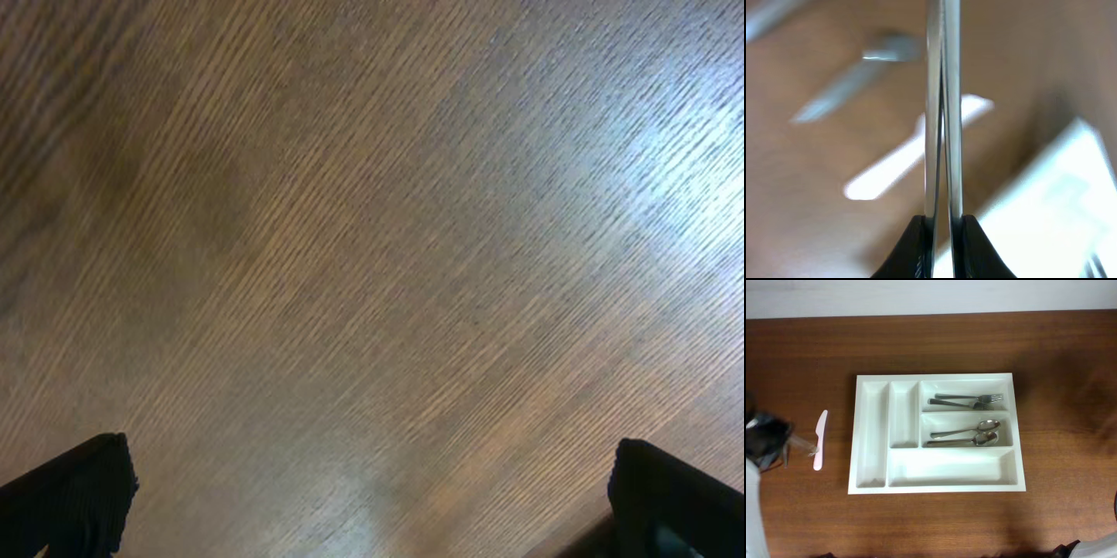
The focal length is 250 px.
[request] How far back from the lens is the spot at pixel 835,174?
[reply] 25.0cm
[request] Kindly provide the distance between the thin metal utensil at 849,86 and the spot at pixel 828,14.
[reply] 6.6cm
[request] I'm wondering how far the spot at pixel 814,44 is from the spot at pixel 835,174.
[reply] 12.1cm
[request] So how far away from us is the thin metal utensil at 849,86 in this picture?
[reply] 24.6cm
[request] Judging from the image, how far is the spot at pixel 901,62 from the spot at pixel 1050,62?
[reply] 20.5cm
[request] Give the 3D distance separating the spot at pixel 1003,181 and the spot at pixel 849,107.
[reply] 20.8cm
